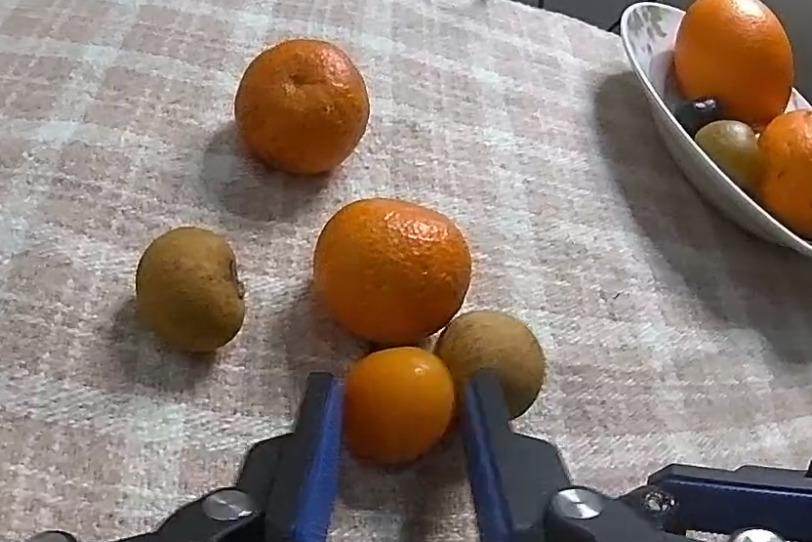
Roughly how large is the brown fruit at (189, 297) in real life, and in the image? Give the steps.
True size ≈ 2.7 cm
Endpoints: (189, 227), (189, 352)
Size in pixels = 352 − 227 = 125 px
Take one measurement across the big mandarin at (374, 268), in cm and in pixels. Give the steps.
True size ≈ 3.6 cm
Endpoints: (314, 253), (467, 291)
Size in pixels = √((467 − 314)² + (291 − 253)²) = 158 px
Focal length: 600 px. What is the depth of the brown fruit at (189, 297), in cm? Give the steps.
Distance from the camera = focal length × true size / size in pixels = 600 × 2.7 / 125 = 13.0 cm
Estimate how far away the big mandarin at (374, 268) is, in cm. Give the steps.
Distance from the camera = focal length × true size / size in pixels = 600 × 3.6 / 158 = 13.7 cm
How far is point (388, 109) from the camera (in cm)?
20.3
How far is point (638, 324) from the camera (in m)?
0.185
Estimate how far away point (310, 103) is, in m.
0.155
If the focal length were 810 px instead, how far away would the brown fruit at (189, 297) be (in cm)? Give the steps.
Distance from the camera = focal length × true size / size in pixels = 810 × 2.7 / 125 = 17.5 cm
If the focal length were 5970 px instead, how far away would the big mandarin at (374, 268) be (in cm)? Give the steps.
Distance from the camera = focal length × true size / size in pixels = 5970 × 3.6 / 158 = 136.0 cm
